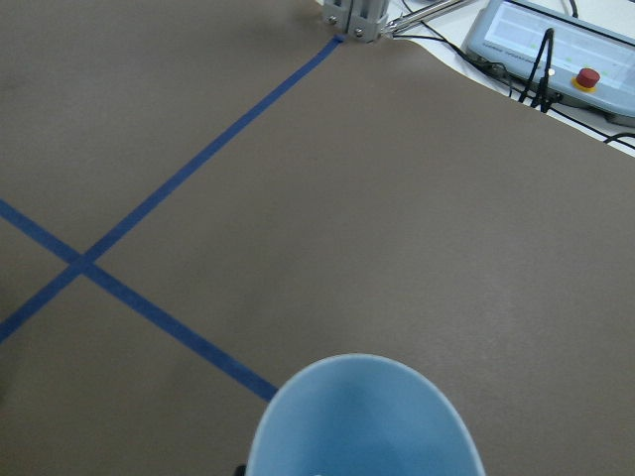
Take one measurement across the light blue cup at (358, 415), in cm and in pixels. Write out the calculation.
Real size ≈ 6.7 cm
Edge pixels: (264, 415), (457, 415)
Size in the image = 457 - 264 = 193 px
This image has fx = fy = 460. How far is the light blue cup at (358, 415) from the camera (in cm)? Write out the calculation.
Distance from the camera = focal length × real size / size in the image = 460 × 6.7 / 193 = 16.0 cm
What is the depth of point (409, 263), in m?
0.341
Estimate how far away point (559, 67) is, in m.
0.667
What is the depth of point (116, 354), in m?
0.271
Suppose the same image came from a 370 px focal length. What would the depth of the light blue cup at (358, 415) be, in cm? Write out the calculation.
Distance from the camera = focal length × real size / size in the image = 370 × 6.7 / 193 = 12.8 cm
